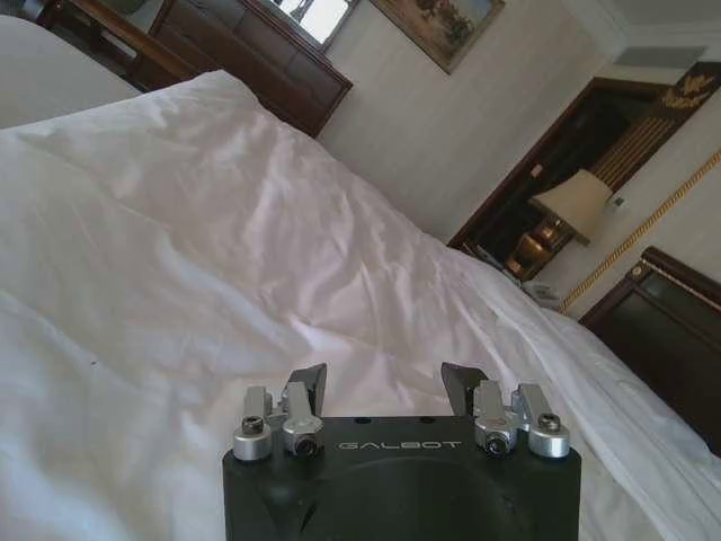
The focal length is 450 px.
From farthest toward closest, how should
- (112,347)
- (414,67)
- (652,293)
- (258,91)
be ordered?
(414,67)
(258,91)
(652,293)
(112,347)

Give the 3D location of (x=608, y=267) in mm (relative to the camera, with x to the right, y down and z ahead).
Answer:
(1373, -50, 2454)

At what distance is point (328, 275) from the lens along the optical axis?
681 millimetres

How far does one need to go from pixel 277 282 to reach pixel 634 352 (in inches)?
81.43

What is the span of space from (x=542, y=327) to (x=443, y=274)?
0.343 metres

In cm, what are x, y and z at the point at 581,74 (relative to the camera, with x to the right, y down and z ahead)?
(174.6, -160.2, 349.5)

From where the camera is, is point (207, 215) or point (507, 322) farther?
point (507, 322)

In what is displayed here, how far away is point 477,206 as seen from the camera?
389.1cm

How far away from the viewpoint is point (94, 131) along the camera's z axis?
1.628ft

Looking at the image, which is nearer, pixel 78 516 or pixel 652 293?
pixel 78 516

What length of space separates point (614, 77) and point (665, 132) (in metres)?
0.942

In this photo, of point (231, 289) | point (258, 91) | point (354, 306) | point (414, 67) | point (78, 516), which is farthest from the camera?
point (414, 67)

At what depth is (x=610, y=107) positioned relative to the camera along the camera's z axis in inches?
134.67

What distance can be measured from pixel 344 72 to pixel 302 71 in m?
0.573

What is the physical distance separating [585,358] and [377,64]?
2734 millimetres

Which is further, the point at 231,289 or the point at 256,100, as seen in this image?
the point at 256,100

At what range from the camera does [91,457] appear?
0.236 m

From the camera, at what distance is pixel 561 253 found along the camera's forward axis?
9.237ft

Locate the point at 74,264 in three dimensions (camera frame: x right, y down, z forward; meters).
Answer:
(-0.206, -0.009, 0.316)

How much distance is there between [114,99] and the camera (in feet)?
3.900

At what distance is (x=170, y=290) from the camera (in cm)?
39.3

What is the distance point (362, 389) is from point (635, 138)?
119.88 inches

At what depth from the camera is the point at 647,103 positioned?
116.66 inches
